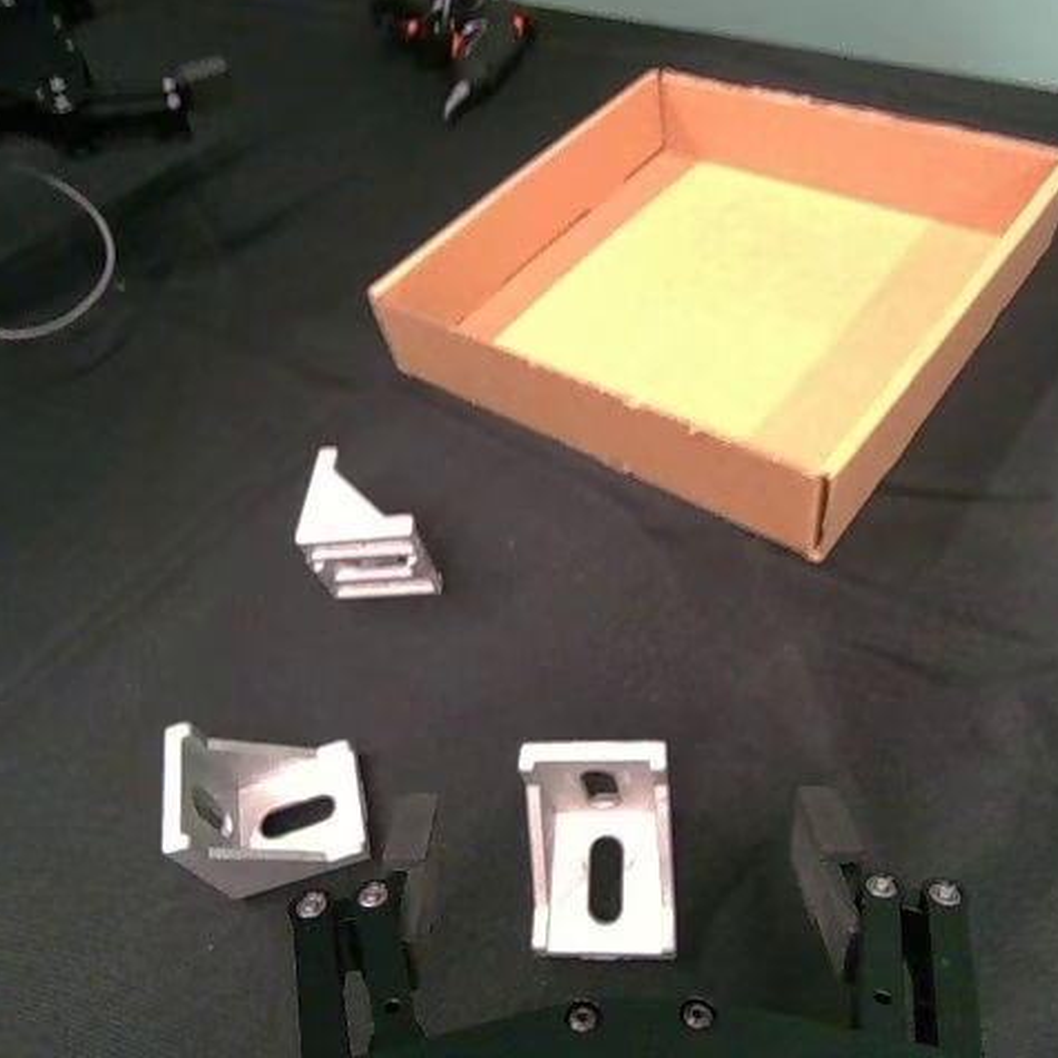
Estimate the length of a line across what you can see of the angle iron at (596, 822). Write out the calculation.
Real span ≈ 5.4 cm
Edge pixels: (593, 742), (603, 958)
Span in pixels = √((603 − 593)² + (958 − 742)²) = 216 px
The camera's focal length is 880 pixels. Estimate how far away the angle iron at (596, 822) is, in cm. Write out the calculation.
Depth = focal length × real span / span in pixels = 880 × 5.4 / 216 = 22.0 cm
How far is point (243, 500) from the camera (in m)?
0.341
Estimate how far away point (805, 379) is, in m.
0.335
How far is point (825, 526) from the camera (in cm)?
27.0
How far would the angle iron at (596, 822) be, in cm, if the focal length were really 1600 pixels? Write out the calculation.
Depth = focal length × real span / span in pixels = 1600 × 5.4 / 216 = 40.0 cm
